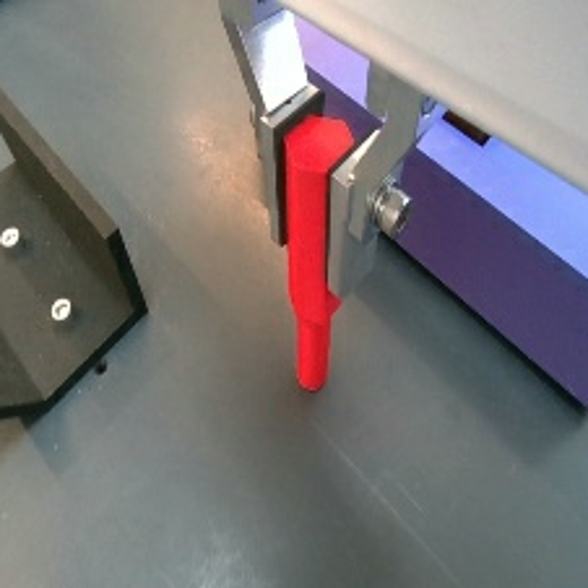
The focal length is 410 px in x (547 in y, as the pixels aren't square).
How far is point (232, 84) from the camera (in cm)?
28.9
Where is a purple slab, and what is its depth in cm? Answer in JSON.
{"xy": [565, 323], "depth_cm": 18.0}
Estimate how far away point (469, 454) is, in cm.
18.9
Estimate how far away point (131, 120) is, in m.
0.270
